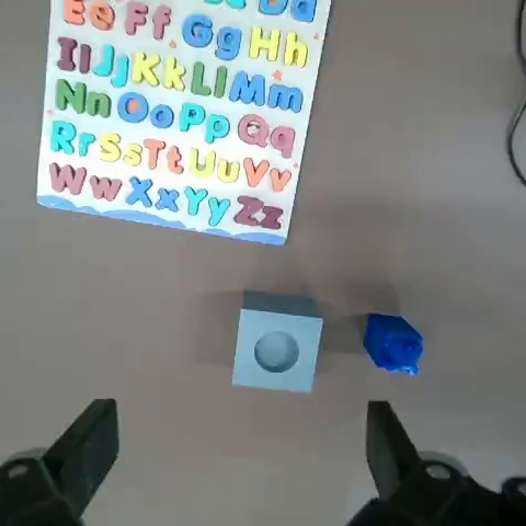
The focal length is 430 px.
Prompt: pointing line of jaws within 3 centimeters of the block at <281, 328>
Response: No

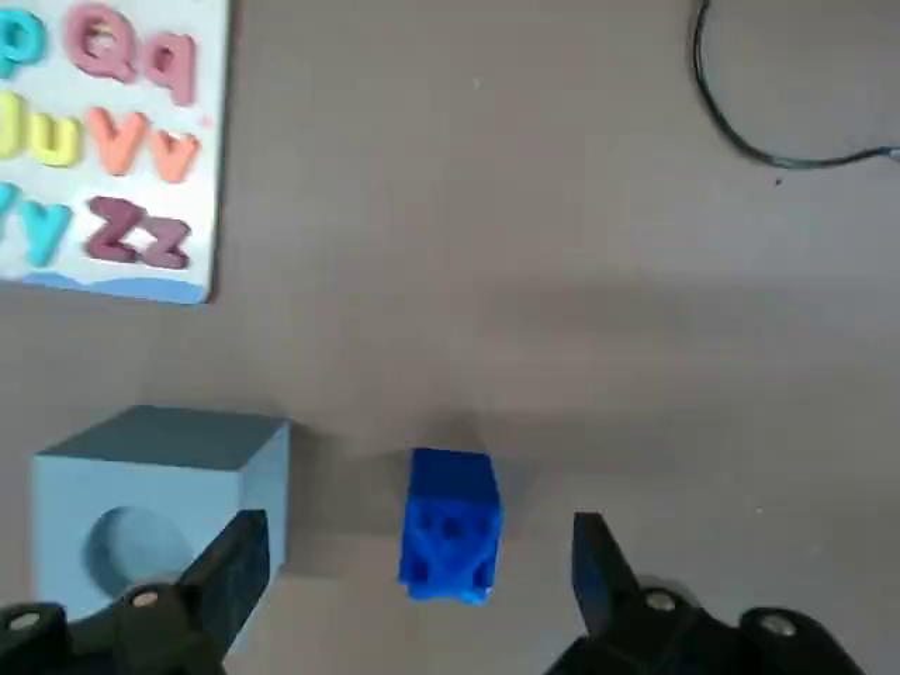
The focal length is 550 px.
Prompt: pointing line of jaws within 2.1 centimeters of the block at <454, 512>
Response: No

